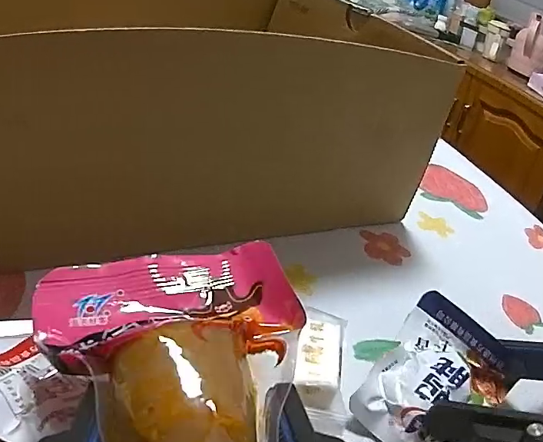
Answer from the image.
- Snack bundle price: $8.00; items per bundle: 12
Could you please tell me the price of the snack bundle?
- The snack bundle costs $8.00.
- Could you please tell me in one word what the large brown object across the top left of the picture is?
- Box
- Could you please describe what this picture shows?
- Several packaged snacks, one of them in a pink and clear packet at the front, lie near a large brown container on a white tablecloth with a colourful fruit and flower print.
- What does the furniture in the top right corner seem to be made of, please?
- It seems to be made of wood.
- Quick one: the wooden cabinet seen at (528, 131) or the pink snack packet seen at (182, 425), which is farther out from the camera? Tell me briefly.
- That's the wooden cabinet.
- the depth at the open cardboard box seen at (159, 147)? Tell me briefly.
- Roughly 20.3 cm.
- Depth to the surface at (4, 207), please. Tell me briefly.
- The surface at (4, 207) sits about 18.4 cm away.
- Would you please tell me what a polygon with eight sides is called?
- An octagon
